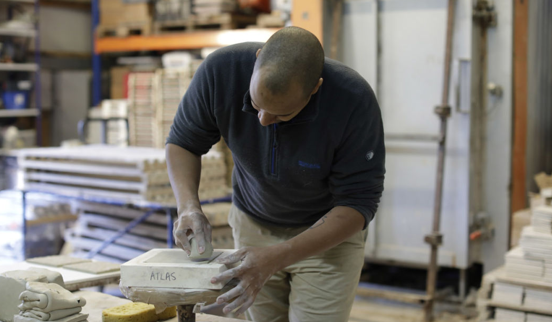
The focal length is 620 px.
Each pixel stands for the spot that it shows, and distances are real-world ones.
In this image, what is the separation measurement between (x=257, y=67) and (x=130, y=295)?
90 cm

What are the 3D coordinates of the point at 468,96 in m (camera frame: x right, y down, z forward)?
(1.59, -0.54, 5.16)

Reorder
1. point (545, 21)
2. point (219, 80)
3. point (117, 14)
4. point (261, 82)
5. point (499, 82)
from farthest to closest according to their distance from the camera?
1. point (117, 14)
2. point (545, 21)
3. point (499, 82)
4. point (219, 80)
5. point (261, 82)

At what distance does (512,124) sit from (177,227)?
12.9 ft

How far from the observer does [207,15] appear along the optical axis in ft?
28.5

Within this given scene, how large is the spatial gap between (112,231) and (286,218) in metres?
3.77

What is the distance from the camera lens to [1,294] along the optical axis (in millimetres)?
2354

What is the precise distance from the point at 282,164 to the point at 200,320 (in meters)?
0.68

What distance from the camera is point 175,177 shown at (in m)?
2.59

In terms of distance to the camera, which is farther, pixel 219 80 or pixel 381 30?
pixel 381 30

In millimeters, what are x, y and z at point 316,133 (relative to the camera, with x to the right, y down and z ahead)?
(153, -102, 2329)

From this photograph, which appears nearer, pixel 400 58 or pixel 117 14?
pixel 400 58

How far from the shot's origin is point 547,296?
13.7ft

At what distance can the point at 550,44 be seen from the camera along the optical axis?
654 centimetres

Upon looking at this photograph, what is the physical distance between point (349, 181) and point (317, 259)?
42 cm

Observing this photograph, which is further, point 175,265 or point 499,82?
point 499,82

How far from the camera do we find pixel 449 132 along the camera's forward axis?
5.31m

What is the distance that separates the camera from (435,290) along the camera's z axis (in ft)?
17.6

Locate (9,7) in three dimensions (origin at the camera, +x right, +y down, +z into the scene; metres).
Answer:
(-4.55, -2.61, 10.56)

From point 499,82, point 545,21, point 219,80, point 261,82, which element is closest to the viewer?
point 261,82

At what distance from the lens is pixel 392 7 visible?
17.6 ft

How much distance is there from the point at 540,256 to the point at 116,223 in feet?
12.3

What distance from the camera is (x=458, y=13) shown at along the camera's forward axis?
5139 millimetres
